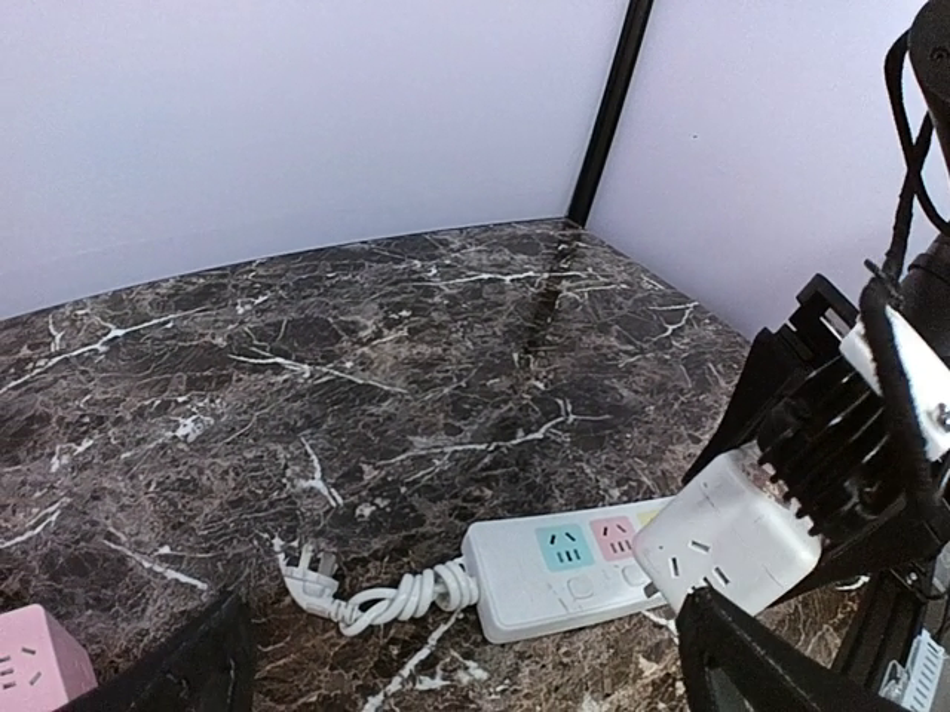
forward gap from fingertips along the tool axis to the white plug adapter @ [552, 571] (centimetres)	15.7
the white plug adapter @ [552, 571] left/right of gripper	right
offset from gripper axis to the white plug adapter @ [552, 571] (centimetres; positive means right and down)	(5.4, 15.8)
